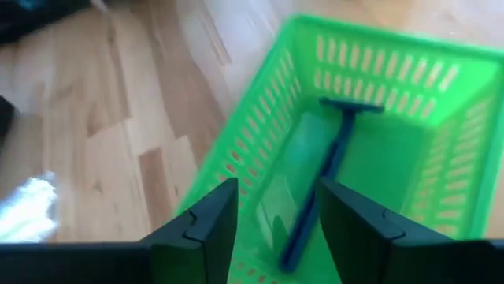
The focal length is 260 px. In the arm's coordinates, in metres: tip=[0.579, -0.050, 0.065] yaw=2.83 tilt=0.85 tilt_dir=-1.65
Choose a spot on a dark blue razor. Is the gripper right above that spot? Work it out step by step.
Dark blue razor: at (329, 170)
Spot straight below the gripper: (296, 211)
Offset right in the picture ≈ 0.022 m
Offset up in the picture ≈ 0.022 m
Picture right, in the arm's axes = (cos(yaw), sin(yaw)) = (cos(2.83), sin(2.83)) = (-0.952, 0.307)
Picture up, in the arm's axes = (-sin(yaw), cos(yaw)) = (-0.307, -0.952)
Move = offset right * picture right + offset up * picture up = 0.022 * (-0.952, 0.307) + 0.022 * (-0.307, -0.952) = (-0.028, -0.014) m
Target = tip + move = (0.579, -0.050) + (-0.028, -0.014) = (0.551, -0.064) m
Distance to move = sqrt((-0.028)^2 + (-0.014)^2) = 0.031 m
Lined up (within 0.02 m)? 0.031 >= 0.02, so no
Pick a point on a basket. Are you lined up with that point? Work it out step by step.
Basket: at (370, 99)
Spot straight below the gripper: (296, 211)
Offset right in the picture ≈ 0.053 m
Offset up in the picture ≈ 0.066 m
Picture right, in the arm's axes = (cos(yaw), sin(yaw)) = (cos(2.83), sin(2.83)) = (-0.952, 0.307)
Picture up, in the arm's axes = (-sin(yaw), cos(yaw)) = (-0.307, -0.952)
Move = offset right * picture right + offset up * picture up = 0.053 * (-0.952, 0.307) + 0.066 * (-0.307, -0.952) = (-0.071, -0.047) m
Target = tip + move = (0.579, -0.050) + (-0.071, -0.047) = (0.508, -0.097) m
Distance to move = sqrt((-0.071)^2 + (-0.047)^2) = 0.085 m
Lined up (within 0.02 m)? 0.085 >= 0.02, so no
